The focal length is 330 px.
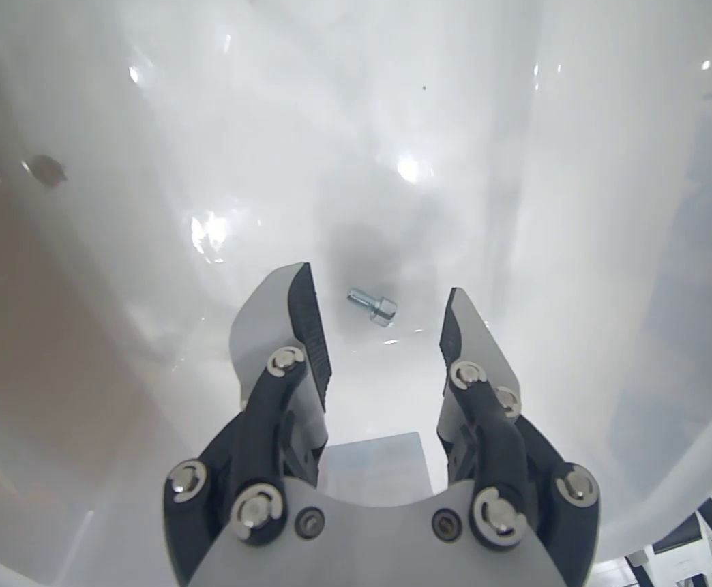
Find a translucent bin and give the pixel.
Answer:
(646,275)

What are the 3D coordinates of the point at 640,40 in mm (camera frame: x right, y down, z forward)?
(98, -88, 101)

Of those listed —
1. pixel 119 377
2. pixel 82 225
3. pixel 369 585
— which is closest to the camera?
pixel 369 585

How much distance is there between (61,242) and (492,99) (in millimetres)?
170

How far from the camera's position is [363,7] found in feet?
0.312

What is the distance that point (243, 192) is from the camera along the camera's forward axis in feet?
0.406

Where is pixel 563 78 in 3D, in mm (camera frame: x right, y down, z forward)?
(73, -75, 108)

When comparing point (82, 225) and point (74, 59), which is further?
point (82, 225)

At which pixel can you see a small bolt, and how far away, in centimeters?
(372, 308), 15.1 centimeters

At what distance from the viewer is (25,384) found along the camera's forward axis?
0.350 feet

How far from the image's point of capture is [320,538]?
2.22 inches

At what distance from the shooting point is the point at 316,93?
107 millimetres

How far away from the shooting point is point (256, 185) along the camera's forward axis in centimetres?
12.2

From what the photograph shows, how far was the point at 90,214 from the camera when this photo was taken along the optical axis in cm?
12.4

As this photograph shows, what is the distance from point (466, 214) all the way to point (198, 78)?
0.108 meters

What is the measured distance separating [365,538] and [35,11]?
0.164 metres

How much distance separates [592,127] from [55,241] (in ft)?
0.690

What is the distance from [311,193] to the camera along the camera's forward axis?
126 mm

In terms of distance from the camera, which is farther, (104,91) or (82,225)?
(82,225)
